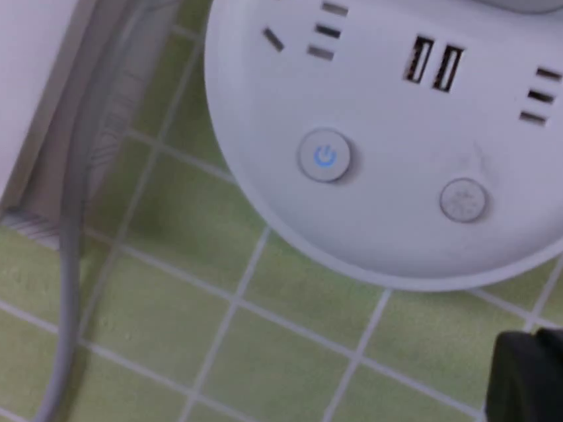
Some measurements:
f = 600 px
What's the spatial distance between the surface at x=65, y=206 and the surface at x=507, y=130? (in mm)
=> Around 145 millimetres
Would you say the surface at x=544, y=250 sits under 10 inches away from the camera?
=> Yes
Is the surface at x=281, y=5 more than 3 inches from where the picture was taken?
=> Yes
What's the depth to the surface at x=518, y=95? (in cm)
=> Around 16.7 centimetres
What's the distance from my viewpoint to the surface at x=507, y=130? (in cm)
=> Around 16.8 centimetres
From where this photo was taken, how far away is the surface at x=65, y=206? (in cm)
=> Around 20.9 centimetres
